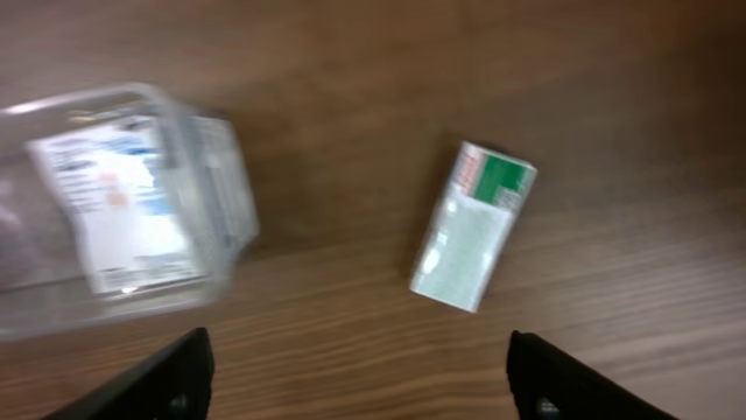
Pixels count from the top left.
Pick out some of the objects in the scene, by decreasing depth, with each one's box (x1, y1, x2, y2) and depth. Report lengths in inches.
- white and green box: [410, 142, 536, 312]; 10.8 in
- clear plastic container: [0, 83, 259, 340]; 9.3 in

